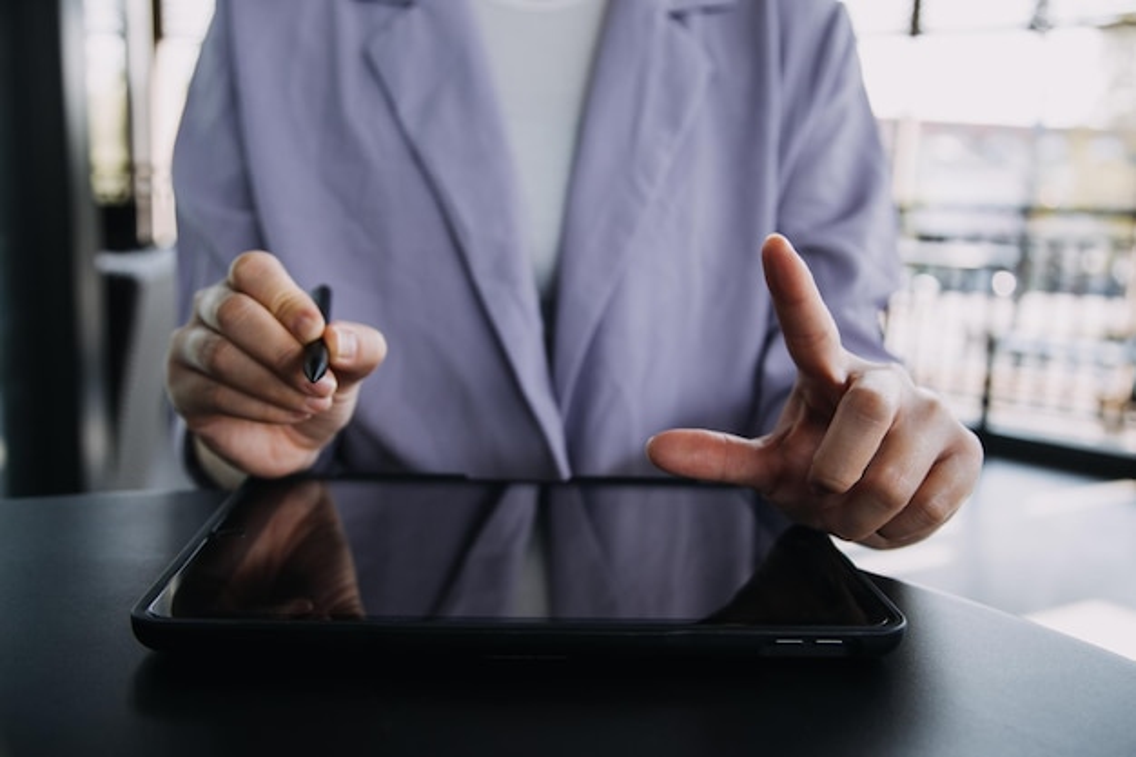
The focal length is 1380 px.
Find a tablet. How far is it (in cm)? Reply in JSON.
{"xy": [512, 576], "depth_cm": 48.0}
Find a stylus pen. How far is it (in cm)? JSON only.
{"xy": [318, 345], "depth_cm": 52.1}
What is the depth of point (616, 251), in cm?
75.0
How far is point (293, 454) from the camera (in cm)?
62.4
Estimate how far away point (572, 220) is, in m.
0.76
